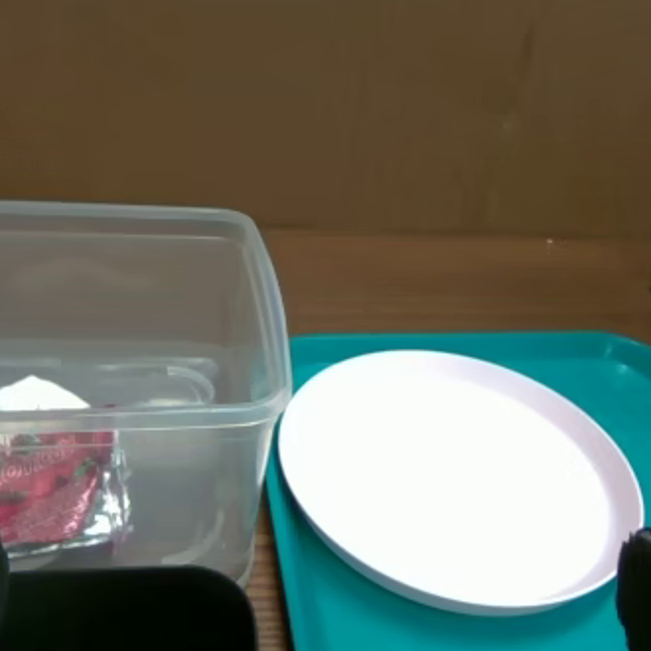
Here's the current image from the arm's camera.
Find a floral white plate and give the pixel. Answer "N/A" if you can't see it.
N/A
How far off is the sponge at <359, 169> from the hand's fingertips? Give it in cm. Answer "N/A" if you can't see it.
N/A
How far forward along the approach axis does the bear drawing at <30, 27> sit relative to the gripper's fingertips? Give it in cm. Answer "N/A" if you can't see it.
N/A
